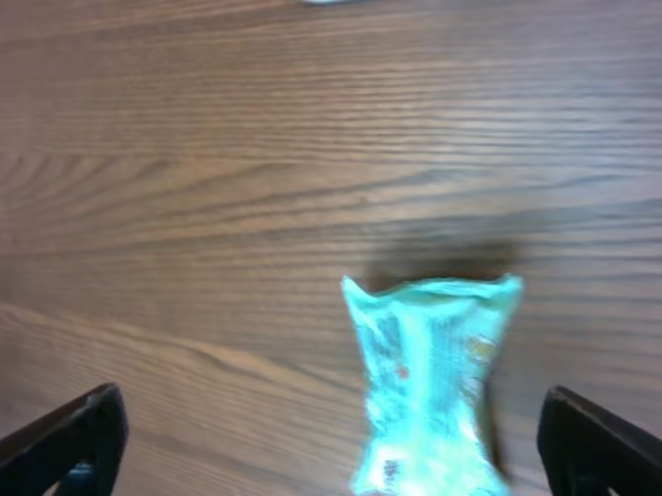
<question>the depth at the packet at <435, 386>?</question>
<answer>Somewhere near 21.3 cm.</answer>
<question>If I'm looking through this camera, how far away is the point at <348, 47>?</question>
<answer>24.8 cm, roughly.</answer>
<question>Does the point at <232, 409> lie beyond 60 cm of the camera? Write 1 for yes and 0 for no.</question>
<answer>0</answer>
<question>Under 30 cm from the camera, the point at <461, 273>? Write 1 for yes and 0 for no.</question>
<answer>1</answer>
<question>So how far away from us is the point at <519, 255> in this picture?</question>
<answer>It's about 22.3 cm away.</answer>
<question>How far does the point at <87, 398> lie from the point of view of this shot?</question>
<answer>8.3 cm or so.</answer>
